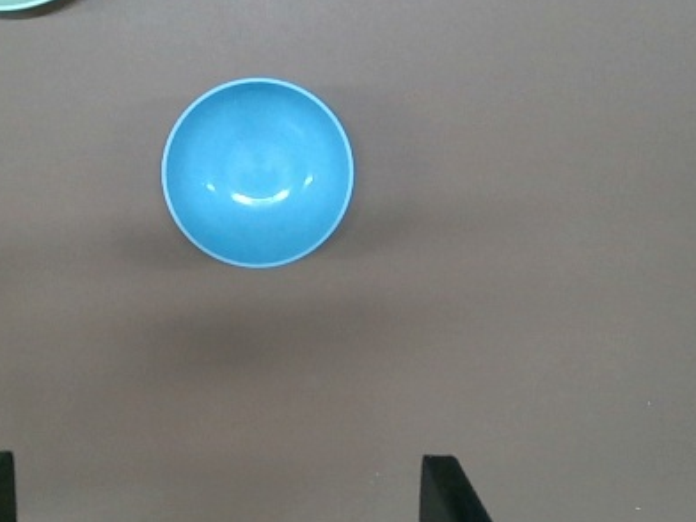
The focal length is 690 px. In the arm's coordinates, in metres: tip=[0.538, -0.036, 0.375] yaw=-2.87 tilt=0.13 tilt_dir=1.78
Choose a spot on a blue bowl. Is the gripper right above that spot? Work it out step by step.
Blue bowl: at (256, 166)
Spot straight below the gripper: (254, 189)
Offset right in the picture: about 0.002 m
Offset up in the picture: about 0.018 m
Picture right, in the arm's axes = (cos(yaw), sin(yaw)) = (cos(-2.87), sin(-2.87)) = (-0.963, -0.268)
Picture up, in the arm's axes = (-sin(yaw), cos(yaw)) = (0.268, -0.963)
Move = offset right * picture right + offset up * picture up = 0.002 * (-0.963, -0.268) + 0.018 * (0.268, -0.963) = (0.003, -0.018) m
New position = tip + move = (0.538, -0.036) + (0.003, -0.018) = (0.541, -0.054) m
Length of the move = sqrt(0.003^2 + (-0.018)^2) = 0.018 m
Lined up (within 0.02 m)? 0.018 < 0.02, so yes
